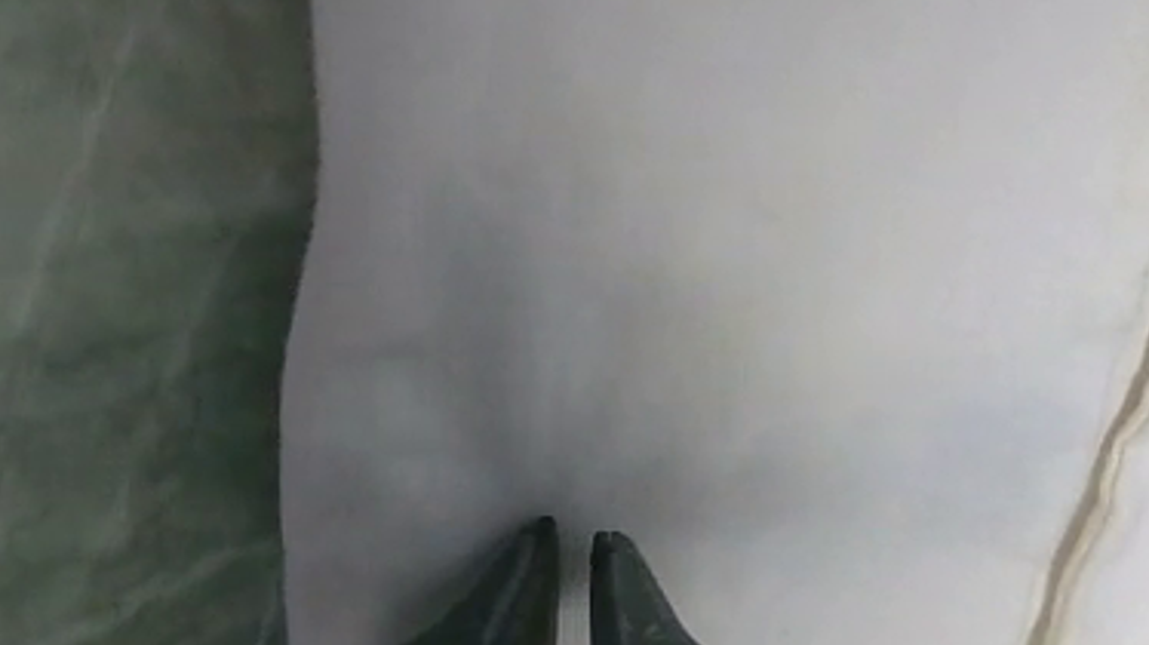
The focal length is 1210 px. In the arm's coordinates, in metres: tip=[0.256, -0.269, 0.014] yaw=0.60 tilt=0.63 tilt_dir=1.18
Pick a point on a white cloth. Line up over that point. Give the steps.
White cloth: pixel (960, 145)
Spot straight below the gripper: (551, 536)
Error right in the image ≈ 0.058 m
Error up in the image ≈ 0.043 m
Image right, in the arm's axes = (cos(yaw), sin(yaw)) = (cos(0.60), sin(0.60)) = (0.825, 0.565)
Image up, in the arm's axes = (-sin(yaw), cos(yaw)) = (-0.565, 0.825)
Move = error right * image right + error up * image up = 0.058 * (0.825, 0.565) + 0.043 * (-0.565, 0.825) = (0.024, 0.068) m
Target = tip + move = (0.256, -0.269) + (0.024, 0.068) = (0.280, -0.201) m
Length of the move = sqrt(0.024^2 + 0.068^2) = 0.072 m
Lined up already (within 0.02 m)? 0.072 >= 0.02, so no
